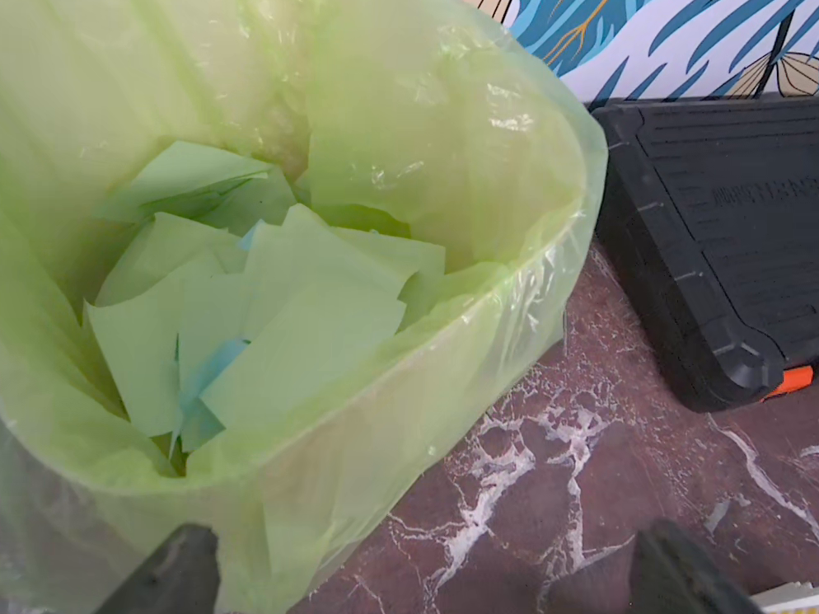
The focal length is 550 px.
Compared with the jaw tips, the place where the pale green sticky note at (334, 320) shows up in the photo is higher.
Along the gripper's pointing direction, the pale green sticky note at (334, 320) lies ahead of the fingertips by 152 mm.
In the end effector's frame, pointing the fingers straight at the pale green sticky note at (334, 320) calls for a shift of 41 mm left and 64 mm down.
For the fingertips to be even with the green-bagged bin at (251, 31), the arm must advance 230 mm.
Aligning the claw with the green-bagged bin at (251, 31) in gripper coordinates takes 86 mm left and 45 mm up.
